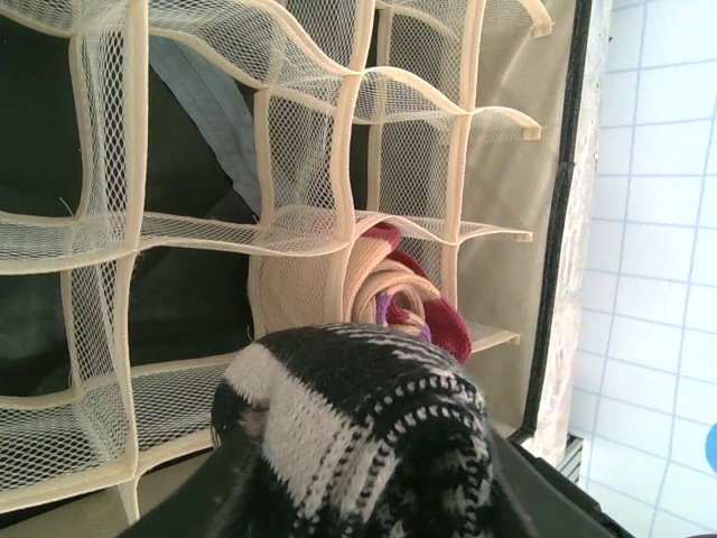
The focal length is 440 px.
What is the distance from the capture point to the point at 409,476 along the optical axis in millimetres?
72

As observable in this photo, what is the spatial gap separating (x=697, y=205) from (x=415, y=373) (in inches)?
27.04

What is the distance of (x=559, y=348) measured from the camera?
1.940 ft

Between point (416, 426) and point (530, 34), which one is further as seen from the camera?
point (530, 34)

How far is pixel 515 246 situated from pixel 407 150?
0.318ft

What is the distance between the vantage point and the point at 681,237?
598 mm

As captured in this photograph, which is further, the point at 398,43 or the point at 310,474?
the point at 398,43

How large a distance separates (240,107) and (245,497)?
0.643 feet

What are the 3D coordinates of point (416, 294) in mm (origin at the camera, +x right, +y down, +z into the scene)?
(27, 11, 203)

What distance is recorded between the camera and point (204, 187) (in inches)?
8.41

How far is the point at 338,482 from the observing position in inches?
2.51

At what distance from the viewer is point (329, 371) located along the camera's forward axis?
0.261 feet

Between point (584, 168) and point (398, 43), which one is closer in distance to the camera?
point (398, 43)

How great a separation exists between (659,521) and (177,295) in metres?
0.79

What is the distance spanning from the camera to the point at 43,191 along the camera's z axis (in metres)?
0.17

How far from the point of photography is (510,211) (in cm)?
28.9

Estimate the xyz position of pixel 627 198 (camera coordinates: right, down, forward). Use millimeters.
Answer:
(397, -106, 638)
